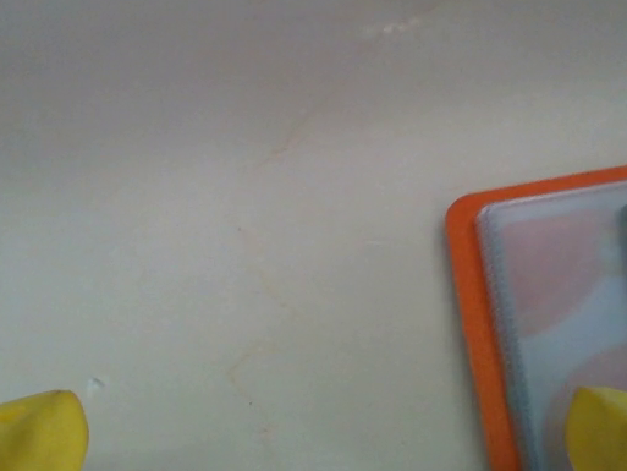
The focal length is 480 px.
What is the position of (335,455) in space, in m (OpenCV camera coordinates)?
(0.006, 0.059, 0.128)

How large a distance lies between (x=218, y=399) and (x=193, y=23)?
10.8 cm

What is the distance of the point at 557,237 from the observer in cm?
12.5

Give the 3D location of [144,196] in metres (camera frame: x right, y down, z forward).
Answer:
(-0.049, -0.011, 0.138)

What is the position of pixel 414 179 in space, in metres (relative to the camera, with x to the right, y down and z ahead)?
(0.028, -0.015, 0.130)

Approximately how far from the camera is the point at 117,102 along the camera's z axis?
0.463 feet

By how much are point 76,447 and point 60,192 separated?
0.256 feet

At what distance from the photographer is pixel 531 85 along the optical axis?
0.423 feet

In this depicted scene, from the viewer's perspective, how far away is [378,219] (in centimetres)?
13.1

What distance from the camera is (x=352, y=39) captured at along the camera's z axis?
0.135m

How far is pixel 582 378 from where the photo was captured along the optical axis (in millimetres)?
120

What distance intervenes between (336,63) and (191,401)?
0.337 feet

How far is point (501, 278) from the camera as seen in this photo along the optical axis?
0.411 feet

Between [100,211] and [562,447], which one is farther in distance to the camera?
[100,211]

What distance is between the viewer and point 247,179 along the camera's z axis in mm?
135

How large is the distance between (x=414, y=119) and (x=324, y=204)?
0.034 metres

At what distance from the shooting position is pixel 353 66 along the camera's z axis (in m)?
0.134

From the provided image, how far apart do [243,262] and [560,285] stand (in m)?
0.084

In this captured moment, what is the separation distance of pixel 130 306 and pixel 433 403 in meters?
0.088
